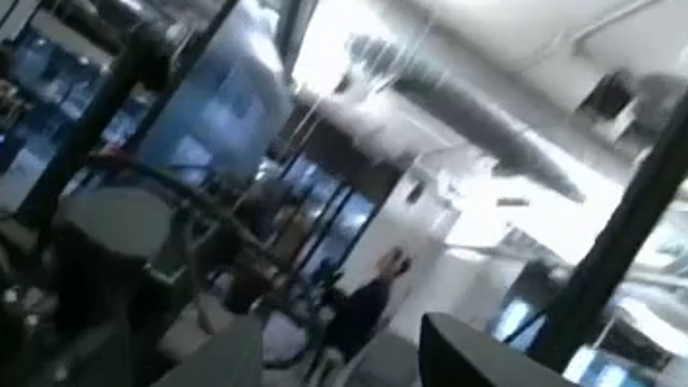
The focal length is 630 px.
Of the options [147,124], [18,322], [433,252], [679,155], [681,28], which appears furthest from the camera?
[433,252]

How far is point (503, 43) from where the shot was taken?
168.39 inches

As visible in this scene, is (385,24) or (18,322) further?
(385,24)

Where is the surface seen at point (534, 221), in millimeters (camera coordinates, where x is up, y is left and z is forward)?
(-219, -1427, 4910)

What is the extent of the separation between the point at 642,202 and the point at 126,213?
20.41 inches

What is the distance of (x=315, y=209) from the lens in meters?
4.888

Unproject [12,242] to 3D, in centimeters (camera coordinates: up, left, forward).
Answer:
(-7.9, 53.9, 96.4)

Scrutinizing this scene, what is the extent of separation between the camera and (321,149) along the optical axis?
4.954 metres

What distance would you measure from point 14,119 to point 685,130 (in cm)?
520.5

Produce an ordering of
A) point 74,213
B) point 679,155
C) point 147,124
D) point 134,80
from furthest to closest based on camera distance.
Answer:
point 134,80 > point 147,124 > point 679,155 > point 74,213

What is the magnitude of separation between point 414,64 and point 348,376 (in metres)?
2.154

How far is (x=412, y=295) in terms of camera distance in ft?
15.822

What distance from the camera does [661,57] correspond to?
3.564 meters

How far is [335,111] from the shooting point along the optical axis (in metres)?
5.002

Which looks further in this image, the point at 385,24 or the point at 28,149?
the point at 28,149

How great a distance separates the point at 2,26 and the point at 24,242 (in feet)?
14.943

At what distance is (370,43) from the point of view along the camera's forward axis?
458.6 cm

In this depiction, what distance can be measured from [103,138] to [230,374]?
3.519 ft

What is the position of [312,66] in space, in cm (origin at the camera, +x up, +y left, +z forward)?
(98.9, 26.2, 497.7)

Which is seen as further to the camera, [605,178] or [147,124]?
[605,178]

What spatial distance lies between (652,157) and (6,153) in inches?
205.16

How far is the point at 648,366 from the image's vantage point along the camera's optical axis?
4.876 m

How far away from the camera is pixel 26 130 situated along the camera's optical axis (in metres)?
4.889
